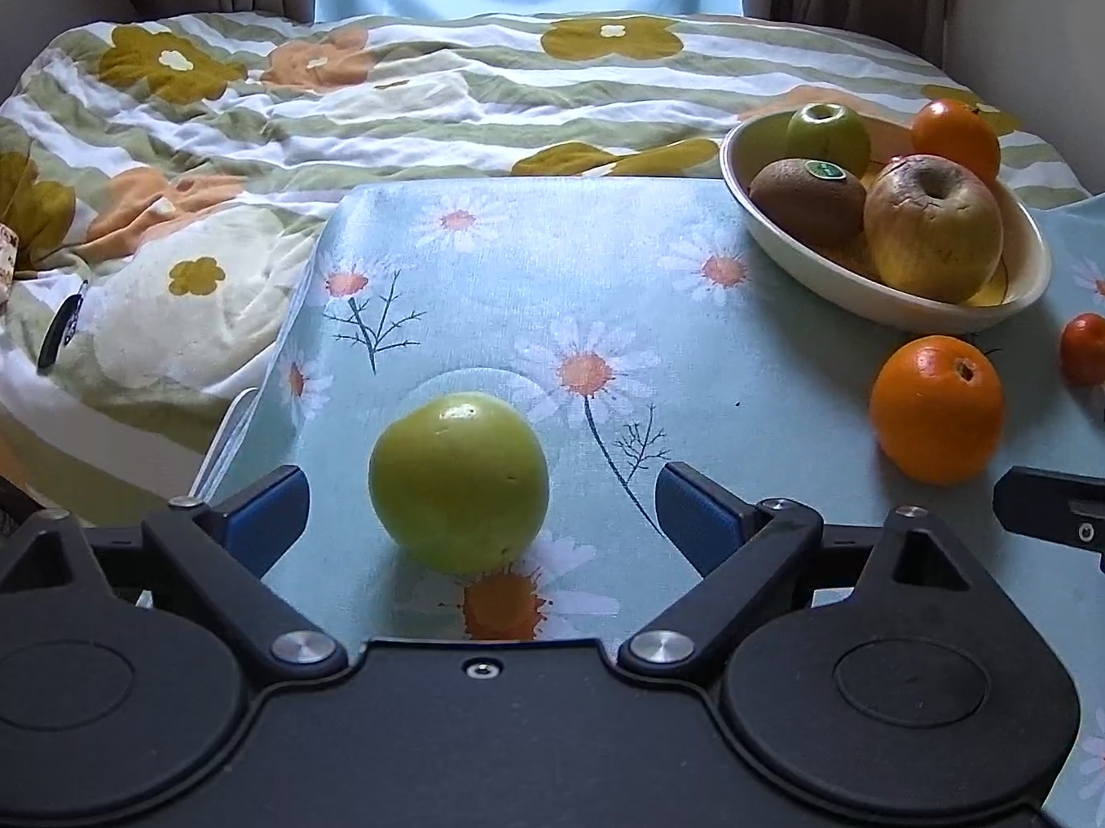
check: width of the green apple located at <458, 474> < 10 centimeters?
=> yes
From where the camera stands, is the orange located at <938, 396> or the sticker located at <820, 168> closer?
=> the orange
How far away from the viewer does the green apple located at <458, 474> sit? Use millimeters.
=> ~164 millimeters
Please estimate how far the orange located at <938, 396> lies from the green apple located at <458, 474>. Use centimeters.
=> ~16.2 centimeters
